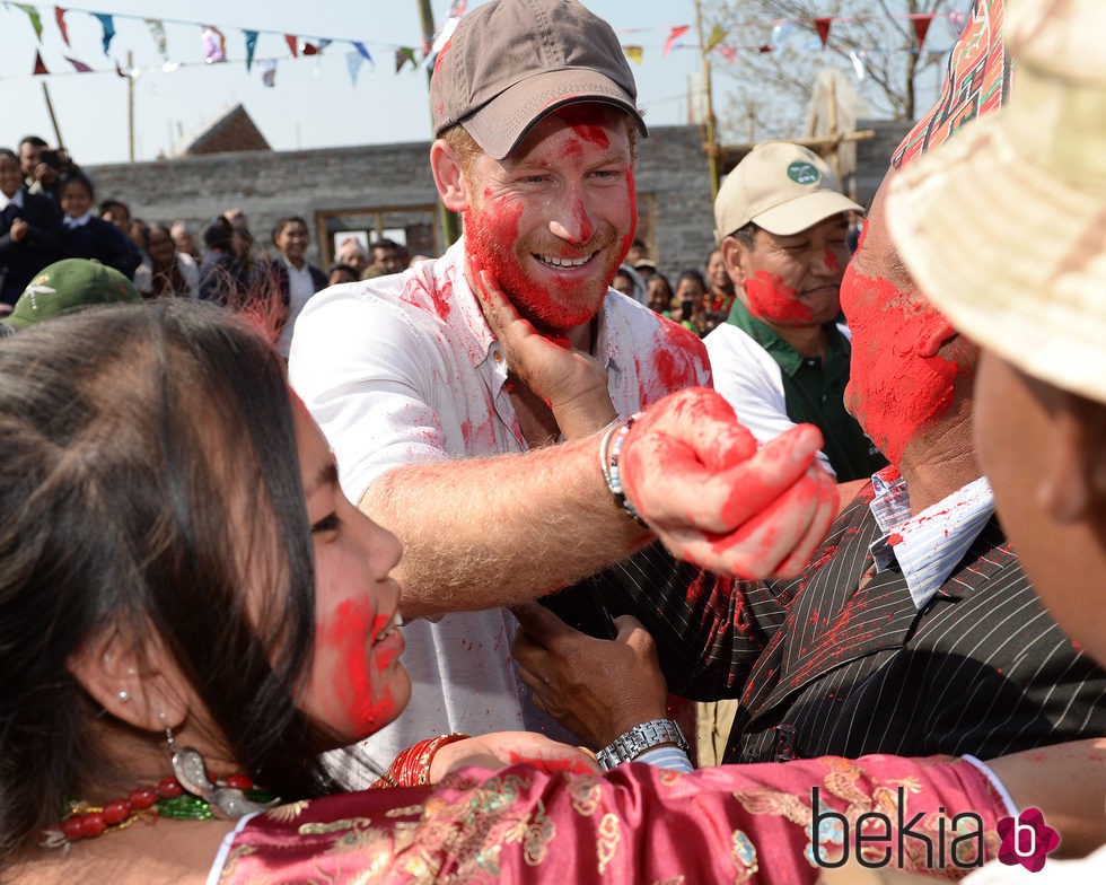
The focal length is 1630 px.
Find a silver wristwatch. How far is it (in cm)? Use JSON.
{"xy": [640, 742], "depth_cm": 115.7}
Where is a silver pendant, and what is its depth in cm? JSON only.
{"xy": [211, 789], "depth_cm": 91.9}
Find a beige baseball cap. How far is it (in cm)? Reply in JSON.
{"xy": [779, 192], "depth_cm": 227.7}
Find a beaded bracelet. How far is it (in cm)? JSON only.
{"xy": [612, 465], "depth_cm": 100.2}
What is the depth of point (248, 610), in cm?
91.3
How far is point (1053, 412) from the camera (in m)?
0.697
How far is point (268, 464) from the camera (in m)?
0.925
